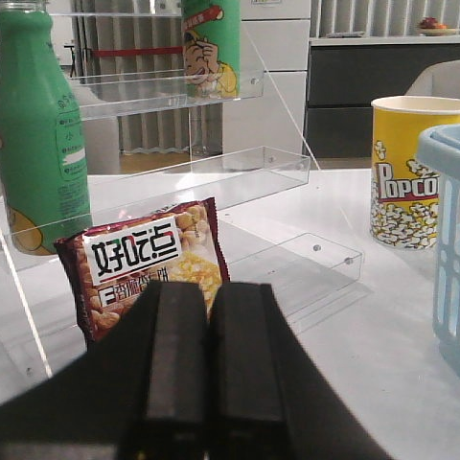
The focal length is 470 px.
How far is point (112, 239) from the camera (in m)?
0.355
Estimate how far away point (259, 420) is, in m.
0.069
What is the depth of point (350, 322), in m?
0.455
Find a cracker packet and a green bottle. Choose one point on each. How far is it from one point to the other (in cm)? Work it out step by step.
Cracker packet: at (110, 261), depth ≈ 35.3 cm
Green bottle: at (34, 110), depth ≈ 33.8 cm
Gap across the image ≈ 12.1 cm
Depth gap = 35.3 − 33.8 = 1.5 cm
Straight-line distance = √(gap across the image² + depth gap²) = √(12.1² + 1.5²) = 12.2 cm
